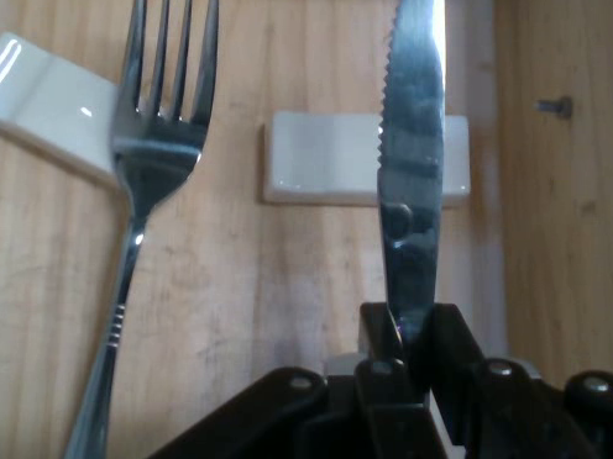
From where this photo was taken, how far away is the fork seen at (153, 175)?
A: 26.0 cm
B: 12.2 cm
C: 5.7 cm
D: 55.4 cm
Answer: A
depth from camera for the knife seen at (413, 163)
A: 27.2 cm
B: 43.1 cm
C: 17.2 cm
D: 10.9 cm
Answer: C
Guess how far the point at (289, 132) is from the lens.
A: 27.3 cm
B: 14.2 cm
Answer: A
